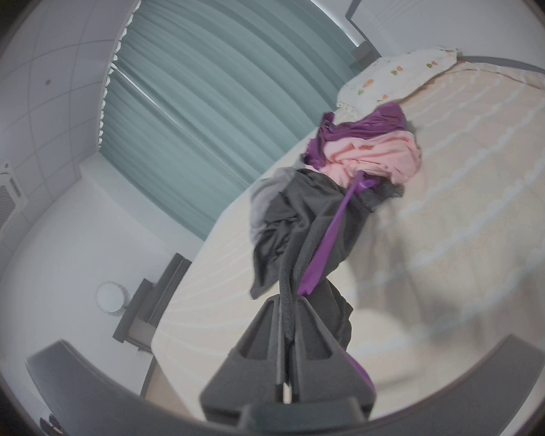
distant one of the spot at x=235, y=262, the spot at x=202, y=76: the spot at x=202, y=76
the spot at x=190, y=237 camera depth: 274.3 cm
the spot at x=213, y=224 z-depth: 250.2 cm
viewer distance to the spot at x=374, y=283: 17.1 cm
